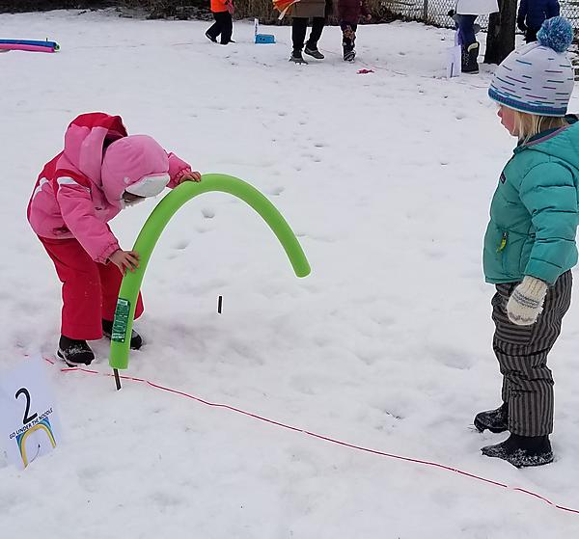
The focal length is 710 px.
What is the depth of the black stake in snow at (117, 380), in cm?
275.4
